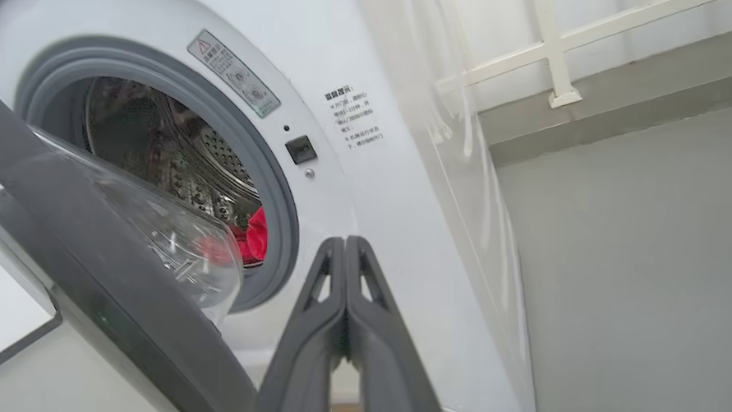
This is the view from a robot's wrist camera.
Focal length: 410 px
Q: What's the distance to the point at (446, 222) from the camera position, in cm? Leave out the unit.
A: 33.8
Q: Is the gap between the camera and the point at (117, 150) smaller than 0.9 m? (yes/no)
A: Yes
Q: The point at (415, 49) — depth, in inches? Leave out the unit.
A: 14.7
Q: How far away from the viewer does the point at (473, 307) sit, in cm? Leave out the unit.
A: 38.4
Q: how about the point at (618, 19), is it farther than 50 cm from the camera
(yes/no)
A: Yes
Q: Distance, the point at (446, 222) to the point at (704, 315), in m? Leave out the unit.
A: 0.475
